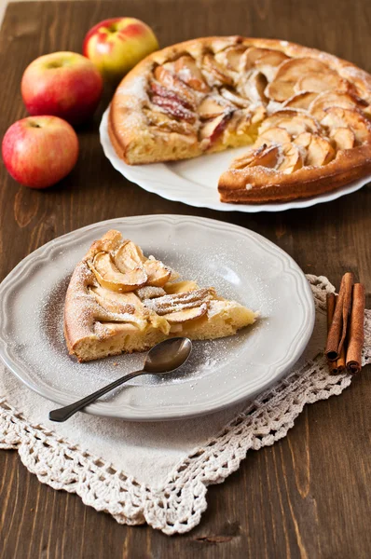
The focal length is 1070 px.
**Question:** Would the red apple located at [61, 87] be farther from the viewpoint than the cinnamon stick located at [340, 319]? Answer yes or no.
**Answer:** yes

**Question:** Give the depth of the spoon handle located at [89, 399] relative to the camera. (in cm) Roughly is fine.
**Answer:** 75

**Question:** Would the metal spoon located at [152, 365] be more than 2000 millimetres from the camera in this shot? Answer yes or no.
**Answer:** no

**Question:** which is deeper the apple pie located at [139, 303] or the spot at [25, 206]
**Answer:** spot at [25, 206]

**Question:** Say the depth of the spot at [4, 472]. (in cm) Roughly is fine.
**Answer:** 75

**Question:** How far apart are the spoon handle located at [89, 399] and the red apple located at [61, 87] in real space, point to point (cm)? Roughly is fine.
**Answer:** 46

